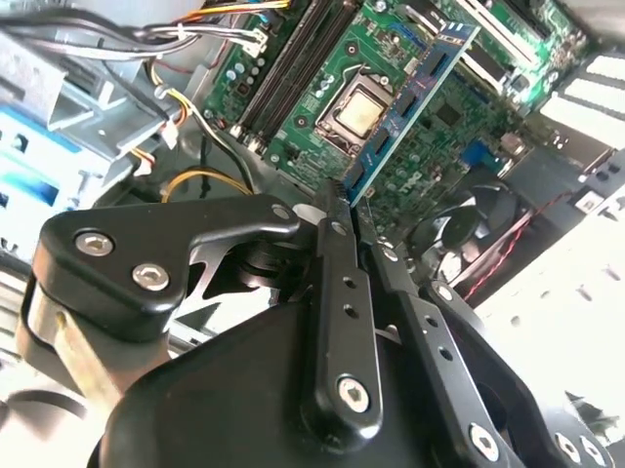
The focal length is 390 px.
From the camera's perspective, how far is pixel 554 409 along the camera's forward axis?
8.6cm

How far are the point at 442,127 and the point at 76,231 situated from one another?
338mm

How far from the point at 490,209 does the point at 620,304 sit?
1.052 feet

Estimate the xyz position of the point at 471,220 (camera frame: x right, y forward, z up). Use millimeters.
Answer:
(119, 286, 8)

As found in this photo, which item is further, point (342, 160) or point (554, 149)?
point (342, 160)

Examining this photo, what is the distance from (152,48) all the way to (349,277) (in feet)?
0.830

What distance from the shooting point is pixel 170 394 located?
0.060 m

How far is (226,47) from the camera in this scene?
1.085 ft

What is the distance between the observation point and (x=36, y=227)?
9.34 inches

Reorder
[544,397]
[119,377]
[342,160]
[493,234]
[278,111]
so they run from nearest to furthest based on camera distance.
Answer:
[119,377], [544,397], [493,234], [278,111], [342,160]

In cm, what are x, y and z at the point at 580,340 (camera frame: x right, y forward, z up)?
(34.9, 49.6, -14.3)

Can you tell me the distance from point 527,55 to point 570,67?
4.7 cm

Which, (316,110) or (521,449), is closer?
(521,449)

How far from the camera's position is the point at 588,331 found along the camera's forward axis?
48.8 cm

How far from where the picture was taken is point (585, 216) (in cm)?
22.5

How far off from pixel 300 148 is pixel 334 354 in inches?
12.28

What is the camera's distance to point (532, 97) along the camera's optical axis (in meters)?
0.339

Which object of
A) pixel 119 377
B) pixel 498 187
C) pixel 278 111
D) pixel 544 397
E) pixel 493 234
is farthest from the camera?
pixel 278 111

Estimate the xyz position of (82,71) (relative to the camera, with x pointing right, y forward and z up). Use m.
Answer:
(-0.201, 0.337, 0.140)

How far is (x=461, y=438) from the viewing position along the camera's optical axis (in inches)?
2.55

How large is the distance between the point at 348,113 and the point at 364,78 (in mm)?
32

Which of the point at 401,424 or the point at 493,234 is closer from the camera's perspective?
the point at 401,424

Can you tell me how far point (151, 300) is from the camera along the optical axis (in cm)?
7.0
